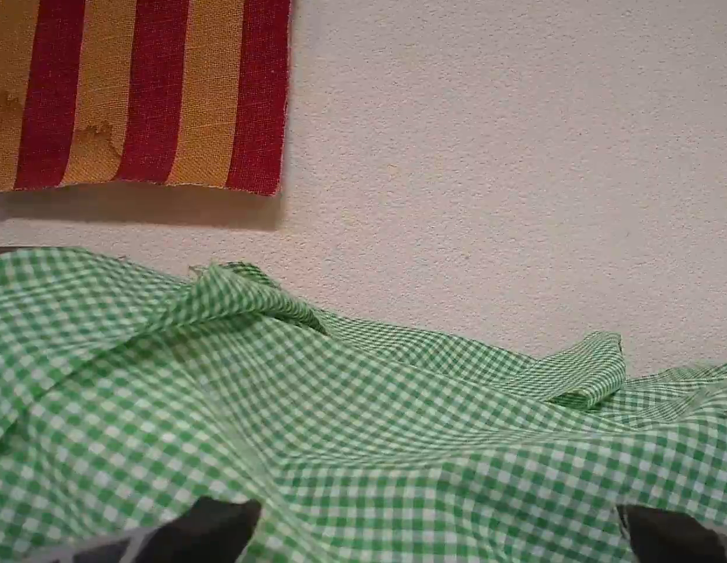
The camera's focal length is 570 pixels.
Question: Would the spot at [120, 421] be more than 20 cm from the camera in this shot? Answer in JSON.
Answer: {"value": false}

